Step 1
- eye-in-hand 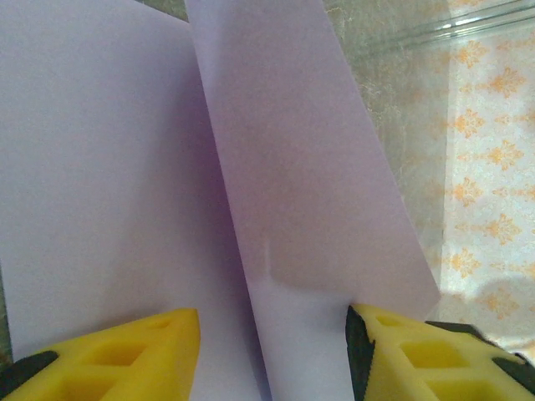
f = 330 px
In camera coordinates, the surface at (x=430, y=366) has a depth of 7.1 cm.
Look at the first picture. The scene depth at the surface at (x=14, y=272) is 6.8 cm.
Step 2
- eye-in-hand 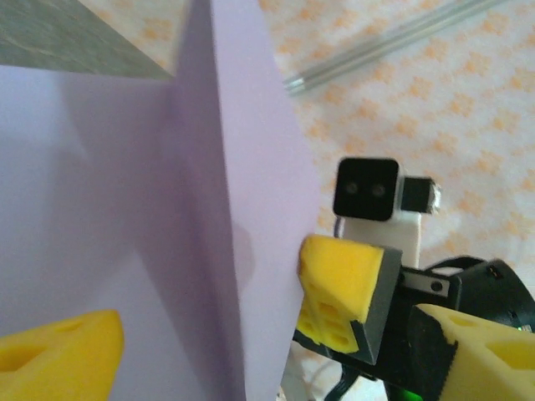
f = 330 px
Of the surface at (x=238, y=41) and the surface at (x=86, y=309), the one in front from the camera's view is the surface at (x=238, y=41).
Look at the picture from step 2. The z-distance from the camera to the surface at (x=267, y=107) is 11.2 cm.
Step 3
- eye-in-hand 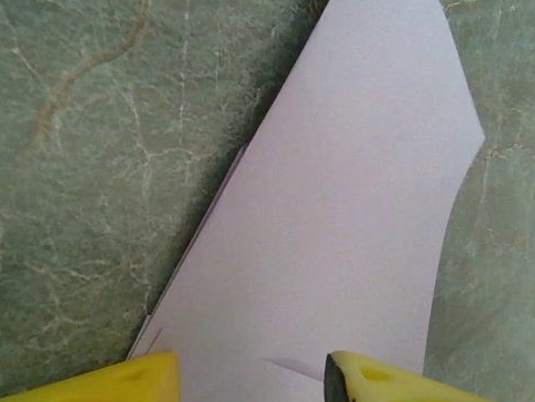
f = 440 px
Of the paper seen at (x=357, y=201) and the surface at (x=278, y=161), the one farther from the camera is the paper seen at (x=357, y=201).
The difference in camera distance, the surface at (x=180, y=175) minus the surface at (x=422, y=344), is -9.4 cm.
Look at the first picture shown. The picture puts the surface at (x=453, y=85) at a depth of 65.6 cm.
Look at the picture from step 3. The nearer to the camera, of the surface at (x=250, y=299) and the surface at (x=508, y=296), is the surface at (x=250, y=299).
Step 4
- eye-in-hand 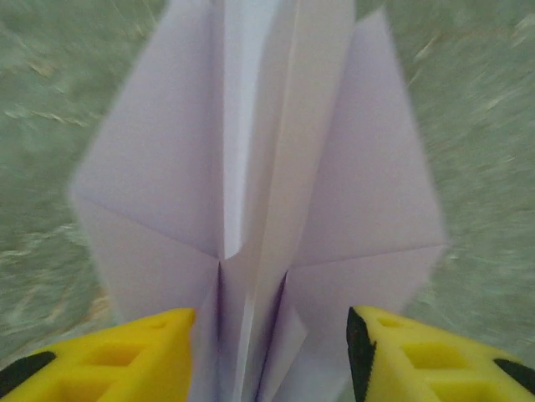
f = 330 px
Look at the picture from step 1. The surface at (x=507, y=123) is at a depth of 63.0 cm.
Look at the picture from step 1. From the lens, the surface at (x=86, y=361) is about 6.7 cm away.
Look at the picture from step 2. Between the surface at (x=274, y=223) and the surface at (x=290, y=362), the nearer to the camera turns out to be the surface at (x=274, y=223).
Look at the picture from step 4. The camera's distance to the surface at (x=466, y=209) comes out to 13.8 cm.
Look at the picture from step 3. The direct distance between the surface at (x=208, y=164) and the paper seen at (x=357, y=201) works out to 5.5 cm.
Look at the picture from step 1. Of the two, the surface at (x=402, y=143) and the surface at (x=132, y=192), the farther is the surface at (x=402, y=143).
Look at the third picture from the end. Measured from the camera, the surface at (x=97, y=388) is 7.8 cm away.
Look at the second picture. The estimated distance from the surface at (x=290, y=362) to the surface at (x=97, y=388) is 71.9 cm.
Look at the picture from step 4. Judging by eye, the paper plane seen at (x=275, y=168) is 12.3 cm from the camera.
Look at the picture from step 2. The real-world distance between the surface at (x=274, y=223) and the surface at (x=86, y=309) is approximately 7.8 cm.
